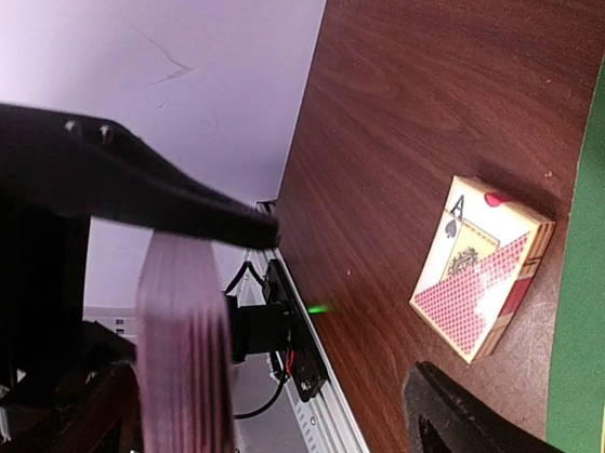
Give a pixel on a deck, and its distance along the optical axis in inches. -> (471,272), 7.0 inches
